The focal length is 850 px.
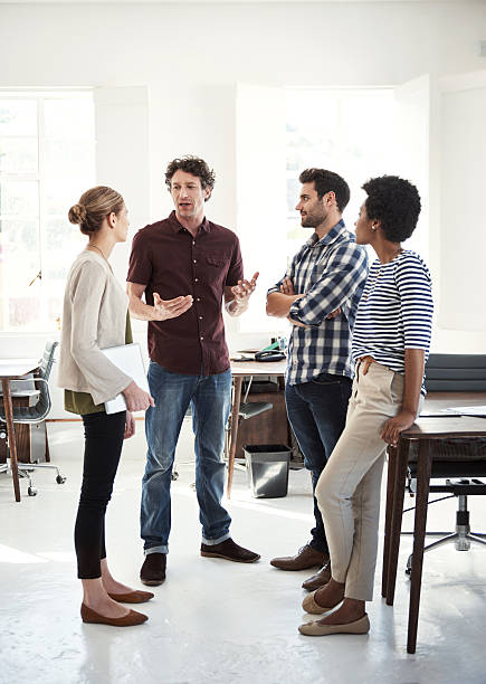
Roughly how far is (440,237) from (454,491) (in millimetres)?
3807

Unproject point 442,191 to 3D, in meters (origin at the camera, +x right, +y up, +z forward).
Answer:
(1.76, 1.32, 7.52)

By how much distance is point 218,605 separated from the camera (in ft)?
12.4

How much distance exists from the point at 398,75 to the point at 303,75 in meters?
0.88

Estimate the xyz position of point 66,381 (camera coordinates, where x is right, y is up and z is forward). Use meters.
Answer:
(-0.69, -0.16, 3.34)

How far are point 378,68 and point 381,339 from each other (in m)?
5.36

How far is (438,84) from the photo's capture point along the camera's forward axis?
7.43 metres

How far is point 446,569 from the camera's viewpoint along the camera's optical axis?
14.0 ft

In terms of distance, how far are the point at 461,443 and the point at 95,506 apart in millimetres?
1493

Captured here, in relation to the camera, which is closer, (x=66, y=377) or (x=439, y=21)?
(x=66, y=377)

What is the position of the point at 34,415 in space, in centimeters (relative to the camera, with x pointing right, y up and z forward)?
(-160, -56, 654)

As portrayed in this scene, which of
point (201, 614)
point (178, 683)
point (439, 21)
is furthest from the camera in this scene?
point (439, 21)

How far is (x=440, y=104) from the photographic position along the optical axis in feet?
24.5

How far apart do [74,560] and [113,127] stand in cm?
440

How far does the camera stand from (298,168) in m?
8.29

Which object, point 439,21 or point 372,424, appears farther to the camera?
point 439,21

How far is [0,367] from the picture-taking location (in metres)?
6.73

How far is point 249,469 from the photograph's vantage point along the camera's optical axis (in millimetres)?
5988

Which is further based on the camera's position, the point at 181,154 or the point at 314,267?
the point at 181,154

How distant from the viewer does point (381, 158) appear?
8234 mm

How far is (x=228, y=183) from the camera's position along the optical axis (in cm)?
786

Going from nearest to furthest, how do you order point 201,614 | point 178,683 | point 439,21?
1. point 178,683
2. point 201,614
3. point 439,21

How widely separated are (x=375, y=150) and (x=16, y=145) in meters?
3.43
